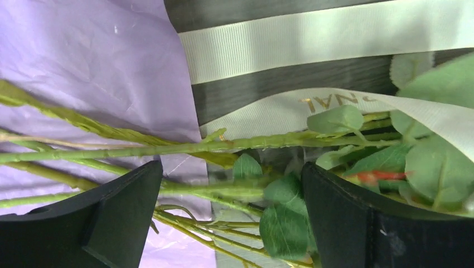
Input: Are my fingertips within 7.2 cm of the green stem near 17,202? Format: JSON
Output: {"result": false}
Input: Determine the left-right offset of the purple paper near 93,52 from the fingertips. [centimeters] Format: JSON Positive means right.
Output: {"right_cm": -5.6}
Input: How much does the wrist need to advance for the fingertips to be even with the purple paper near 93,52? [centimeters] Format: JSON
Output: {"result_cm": 1.0}
